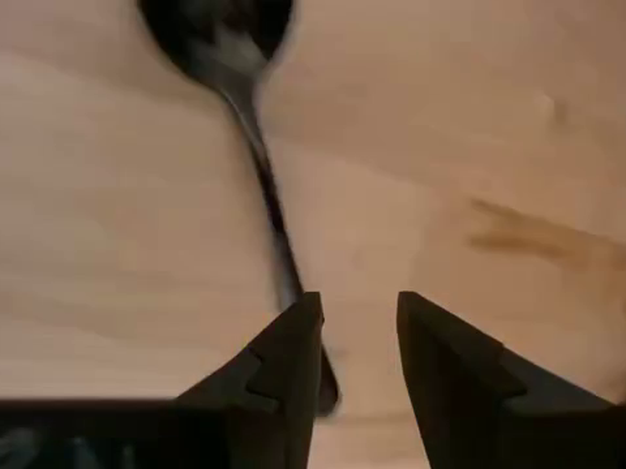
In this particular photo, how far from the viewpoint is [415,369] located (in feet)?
0.291

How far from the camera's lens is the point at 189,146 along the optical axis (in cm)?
11.4

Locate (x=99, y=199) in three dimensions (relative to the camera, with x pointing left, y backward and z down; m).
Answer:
(0.054, -0.109, -0.009)

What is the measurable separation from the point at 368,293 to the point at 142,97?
0.094 m

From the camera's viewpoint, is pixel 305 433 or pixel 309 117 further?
pixel 309 117

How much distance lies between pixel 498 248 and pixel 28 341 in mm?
162

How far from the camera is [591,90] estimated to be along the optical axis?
165 millimetres

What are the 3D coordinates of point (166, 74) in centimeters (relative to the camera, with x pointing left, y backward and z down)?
(3.7, -10.7, -4.0)

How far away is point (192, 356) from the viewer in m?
0.131

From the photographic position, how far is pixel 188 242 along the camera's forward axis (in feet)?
0.395

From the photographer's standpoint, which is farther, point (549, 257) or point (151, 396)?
point (549, 257)

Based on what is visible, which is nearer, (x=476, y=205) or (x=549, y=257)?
(x=476, y=205)

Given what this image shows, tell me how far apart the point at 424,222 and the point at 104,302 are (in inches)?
4.13

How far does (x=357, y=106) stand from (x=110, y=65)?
68 millimetres

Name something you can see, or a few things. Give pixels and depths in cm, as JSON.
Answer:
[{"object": "spoon", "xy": [240, 119], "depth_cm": 11.5}]

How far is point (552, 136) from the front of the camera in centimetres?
16.4

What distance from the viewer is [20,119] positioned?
0.098 m

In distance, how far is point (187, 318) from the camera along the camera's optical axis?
0.415 feet
